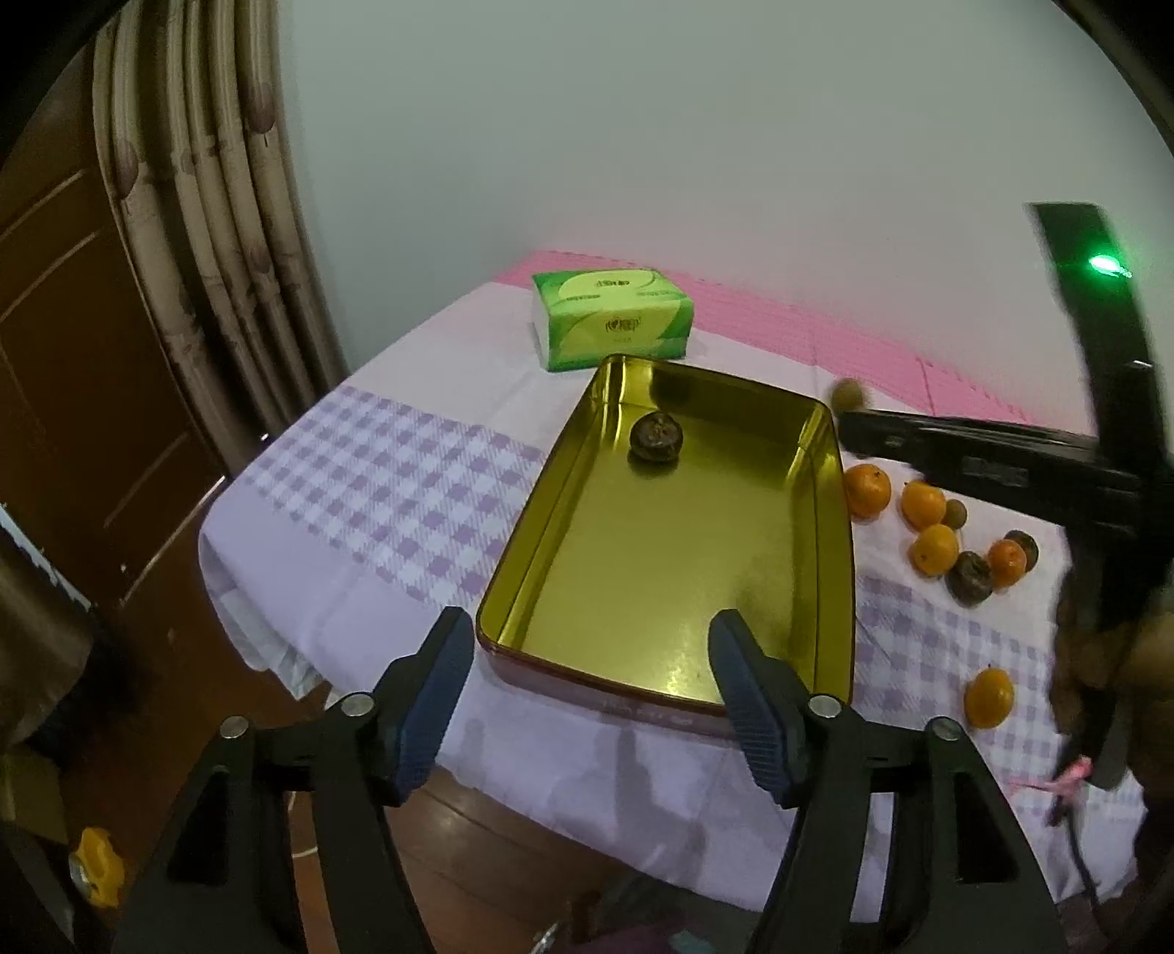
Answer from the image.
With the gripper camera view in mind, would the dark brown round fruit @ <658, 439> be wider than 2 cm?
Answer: Yep.
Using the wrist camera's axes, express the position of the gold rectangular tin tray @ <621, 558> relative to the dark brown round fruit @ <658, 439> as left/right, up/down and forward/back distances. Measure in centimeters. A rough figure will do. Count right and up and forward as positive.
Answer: -3, -8, -4
